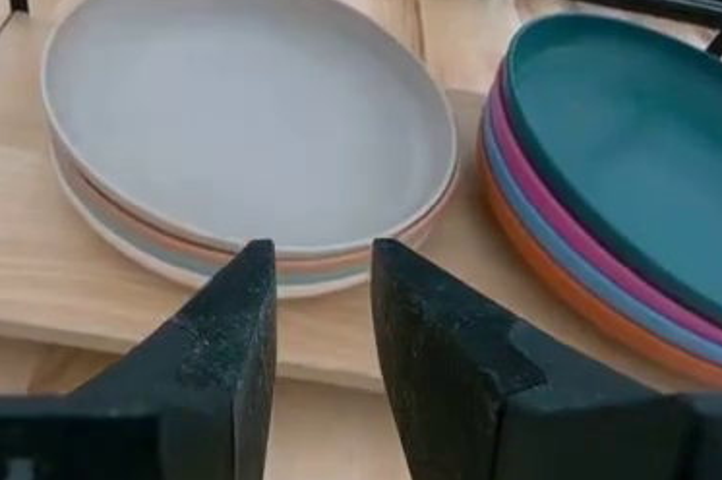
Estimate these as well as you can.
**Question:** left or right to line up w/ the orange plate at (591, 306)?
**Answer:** That's right.

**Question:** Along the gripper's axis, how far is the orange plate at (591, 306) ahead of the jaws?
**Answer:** Still 0.114 m.

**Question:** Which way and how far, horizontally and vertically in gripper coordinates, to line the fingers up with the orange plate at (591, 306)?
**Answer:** Go 0.115 m to the right and 0.086 m down.

